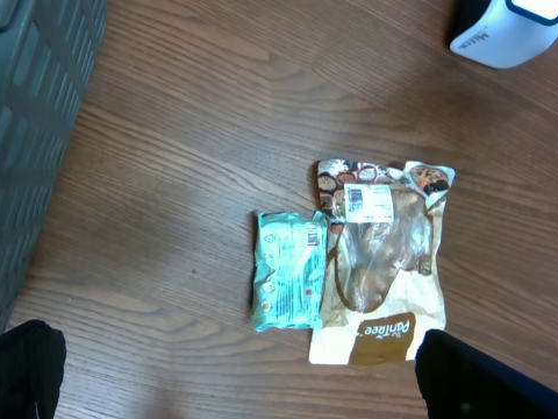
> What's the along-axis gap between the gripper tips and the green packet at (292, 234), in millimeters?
~261 millimeters
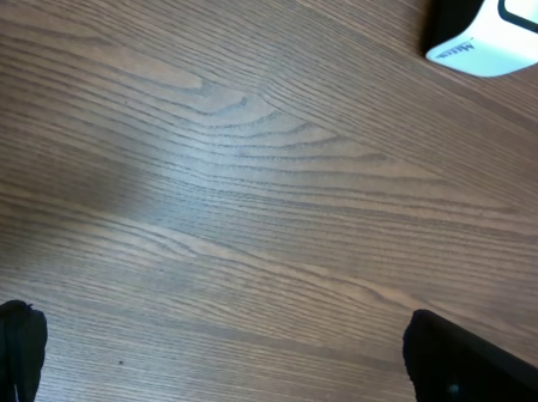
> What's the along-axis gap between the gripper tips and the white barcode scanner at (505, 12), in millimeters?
~259 millimeters
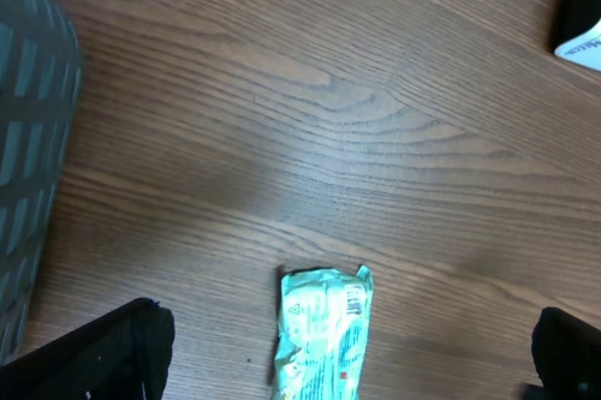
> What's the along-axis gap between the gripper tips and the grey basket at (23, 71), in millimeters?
~90 millimeters
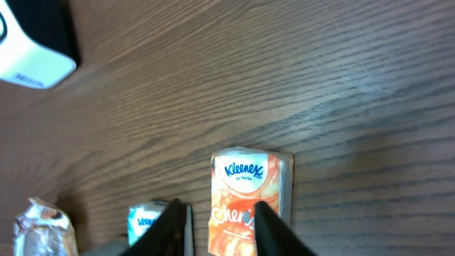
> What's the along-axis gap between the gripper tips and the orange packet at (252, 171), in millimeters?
~41 millimeters
